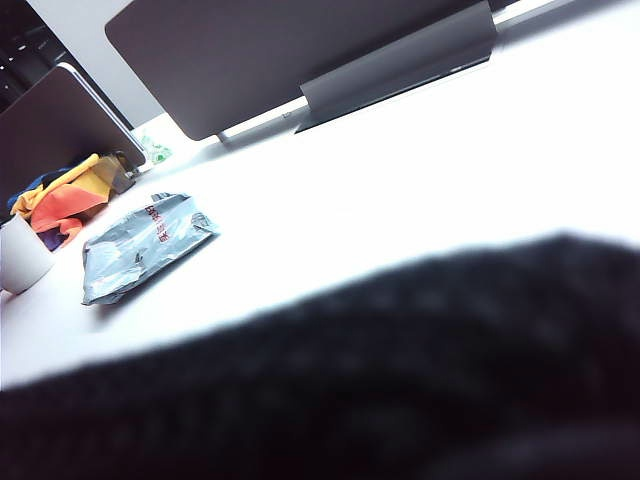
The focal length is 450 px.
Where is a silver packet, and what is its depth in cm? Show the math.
Pixel: (140, 246)
Opposite edges: (83, 283), (197, 206)
Span in pixels = √((197 - 83)² + (283 - 206)²) = 138 px
Actual span ≈ 20.4 cm
Depth = focal length · actual span / span in pixels = 450 · 20.4 / 138 = 66.5 cm
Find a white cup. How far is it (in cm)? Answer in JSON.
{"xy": [19, 256], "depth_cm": 101.6}
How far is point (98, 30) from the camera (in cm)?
272.1
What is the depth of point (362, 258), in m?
0.445
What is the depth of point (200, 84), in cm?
101.5
